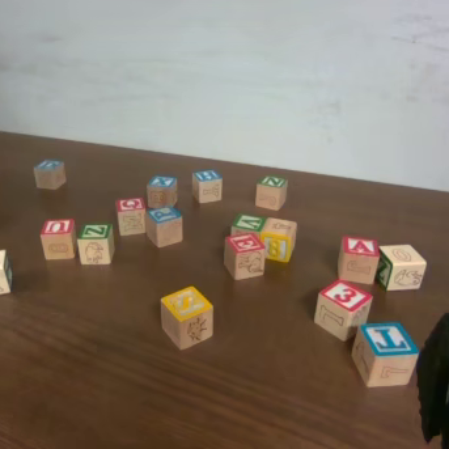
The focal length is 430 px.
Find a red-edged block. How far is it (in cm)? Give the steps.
Location: (344, 303)
Edges: (330, 332), (353, 285)
Span in pixels = √((353 - 330)² + (332 - 285)²) = 52 px
Physical span ≈ 4.1 cm
Distance = focal length × physical span / span in pixels = 430 × 4.1 / 52 = 33.9 cm
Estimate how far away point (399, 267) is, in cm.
36.7
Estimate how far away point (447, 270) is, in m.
0.407
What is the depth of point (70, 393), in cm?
29.5
